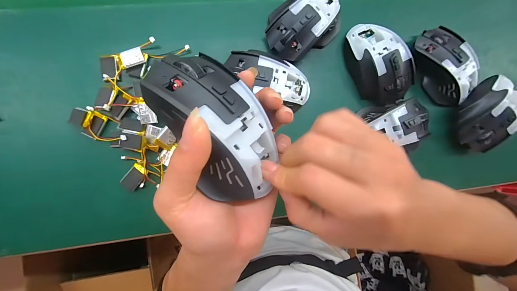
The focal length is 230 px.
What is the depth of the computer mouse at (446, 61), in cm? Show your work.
Edge pixels: (445, 27), (445, 107)
Physical size ≈ 11.2 cm
Size in pixels = 107 − 27 = 80 px
Distance = focal length × physical size / size in pixels = 230 × 11.2 / 80 = 32.2 cm
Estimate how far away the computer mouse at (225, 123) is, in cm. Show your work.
Edge pixels: (172, 55), (260, 198)
Physical size ≈ 10.9 cm
Size in pixels = √((260 − 172)² + (198 − 55)²) = 168 px
Distance = focal length × physical size / size in pixels = 230 × 10.9 / 168 = 14.9 cm
